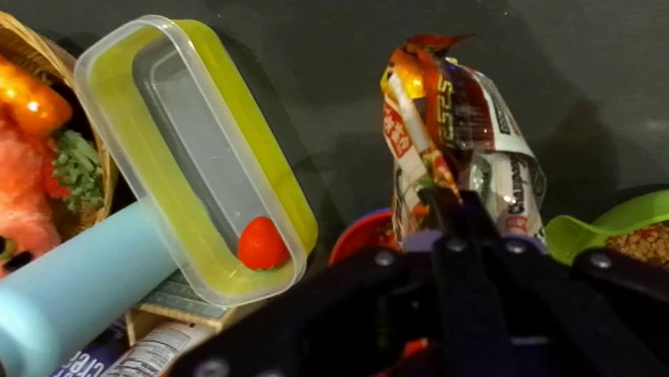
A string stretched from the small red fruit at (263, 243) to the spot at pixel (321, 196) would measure 64 mm.
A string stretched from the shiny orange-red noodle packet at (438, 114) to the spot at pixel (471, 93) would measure 18 mm.
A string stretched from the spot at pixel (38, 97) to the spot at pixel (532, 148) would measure 395 mm.
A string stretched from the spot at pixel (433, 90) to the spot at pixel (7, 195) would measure 413 mm.
